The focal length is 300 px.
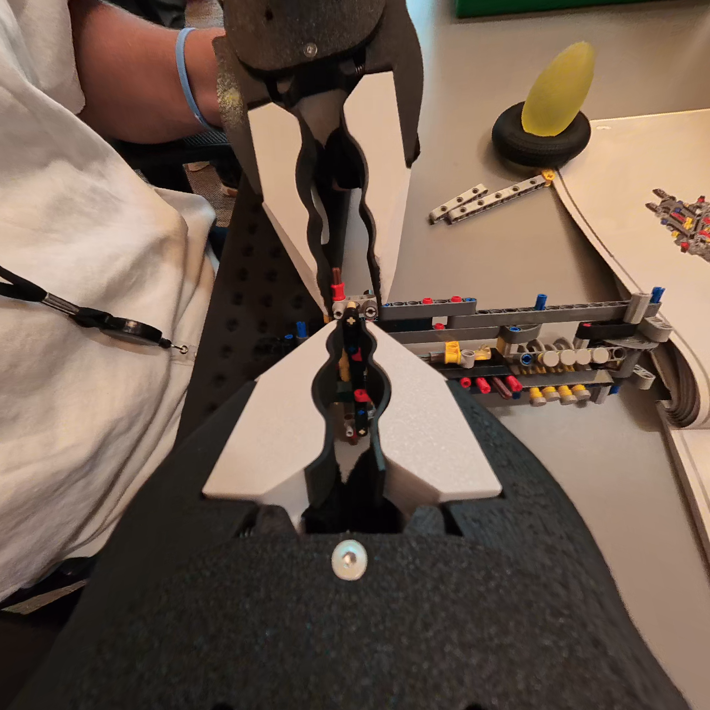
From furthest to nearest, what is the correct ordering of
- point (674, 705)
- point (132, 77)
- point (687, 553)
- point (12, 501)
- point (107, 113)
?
point (107, 113) > point (132, 77) > point (687, 553) > point (12, 501) > point (674, 705)

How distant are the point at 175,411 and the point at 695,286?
394mm

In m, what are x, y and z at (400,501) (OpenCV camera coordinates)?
(0.011, 0.035, 0.072)

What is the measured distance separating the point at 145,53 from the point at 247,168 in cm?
22.0

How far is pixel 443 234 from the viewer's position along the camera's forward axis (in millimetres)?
252

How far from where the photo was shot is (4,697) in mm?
195

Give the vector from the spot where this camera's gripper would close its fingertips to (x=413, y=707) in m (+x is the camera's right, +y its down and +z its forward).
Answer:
(0.008, 0.058, -0.116)

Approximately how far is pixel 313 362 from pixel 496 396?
6.08 inches

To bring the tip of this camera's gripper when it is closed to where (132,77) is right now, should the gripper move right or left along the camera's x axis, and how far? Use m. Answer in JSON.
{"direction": "left", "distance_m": 0.189}

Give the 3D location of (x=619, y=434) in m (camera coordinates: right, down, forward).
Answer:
(0.172, 0.052, 0.193)

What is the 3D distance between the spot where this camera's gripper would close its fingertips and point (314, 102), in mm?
116

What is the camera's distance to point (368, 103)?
0.444 feet

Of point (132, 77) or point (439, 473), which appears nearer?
point (439, 473)

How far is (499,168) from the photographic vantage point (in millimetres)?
267

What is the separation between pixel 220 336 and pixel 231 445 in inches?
6.50

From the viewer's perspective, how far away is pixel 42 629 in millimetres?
208

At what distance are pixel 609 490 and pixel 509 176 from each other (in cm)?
25.5

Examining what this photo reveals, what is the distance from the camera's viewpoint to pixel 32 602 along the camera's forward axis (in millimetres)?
261

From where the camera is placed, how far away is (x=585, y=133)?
0.241 meters

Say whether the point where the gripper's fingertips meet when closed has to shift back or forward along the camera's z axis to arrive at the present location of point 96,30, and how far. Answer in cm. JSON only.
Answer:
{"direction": "forward", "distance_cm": 9.2}

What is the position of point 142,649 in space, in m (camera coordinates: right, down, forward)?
(-0.029, 0.040, 0.041)

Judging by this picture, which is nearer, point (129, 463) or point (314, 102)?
point (314, 102)

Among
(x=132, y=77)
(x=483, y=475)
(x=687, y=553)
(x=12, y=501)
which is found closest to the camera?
(x=483, y=475)

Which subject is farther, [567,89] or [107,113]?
[107,113]

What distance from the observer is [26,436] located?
15.5 cm

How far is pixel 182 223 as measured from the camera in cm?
25.8

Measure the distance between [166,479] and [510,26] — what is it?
505mm
